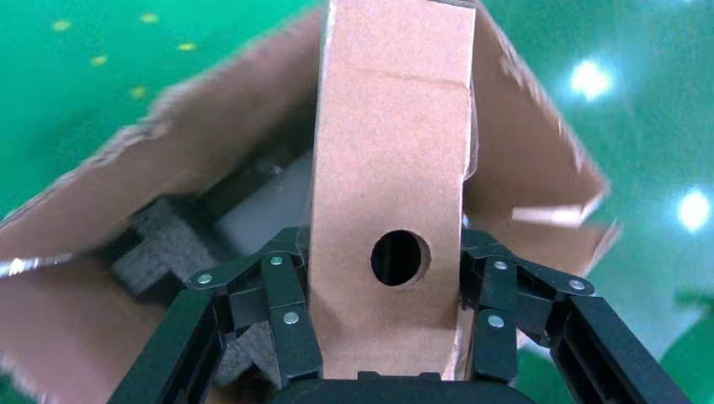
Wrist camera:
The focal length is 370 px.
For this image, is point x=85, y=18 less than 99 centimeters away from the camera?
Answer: yes
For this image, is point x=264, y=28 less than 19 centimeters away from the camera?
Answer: no
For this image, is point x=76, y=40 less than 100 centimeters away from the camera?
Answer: yes
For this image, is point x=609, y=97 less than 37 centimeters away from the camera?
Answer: no
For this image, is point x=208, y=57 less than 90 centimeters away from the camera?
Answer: yes
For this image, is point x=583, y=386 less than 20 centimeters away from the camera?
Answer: yes
